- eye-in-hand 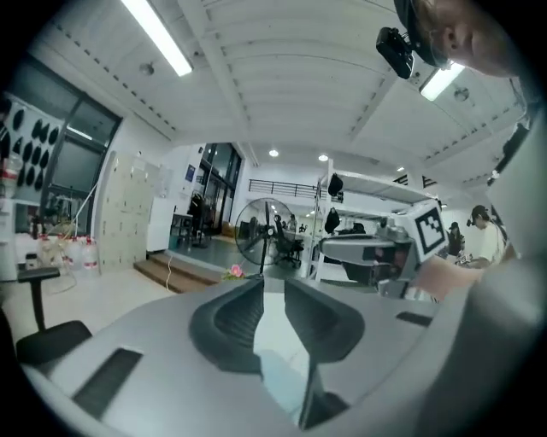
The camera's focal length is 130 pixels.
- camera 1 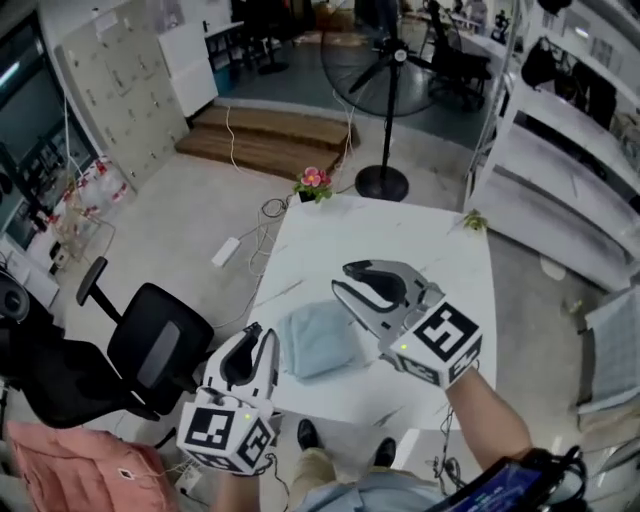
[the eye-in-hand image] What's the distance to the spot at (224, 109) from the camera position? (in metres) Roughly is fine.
1.7 m.

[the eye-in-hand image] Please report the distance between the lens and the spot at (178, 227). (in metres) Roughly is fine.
2.9 m.

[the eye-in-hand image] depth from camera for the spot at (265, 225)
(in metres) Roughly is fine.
1.5 m.

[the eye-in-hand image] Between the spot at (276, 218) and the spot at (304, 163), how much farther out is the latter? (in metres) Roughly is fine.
5.4 m.

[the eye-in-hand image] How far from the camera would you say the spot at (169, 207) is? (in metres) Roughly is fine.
2.3 m.

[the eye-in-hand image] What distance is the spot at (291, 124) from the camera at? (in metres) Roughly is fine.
2.0 m.

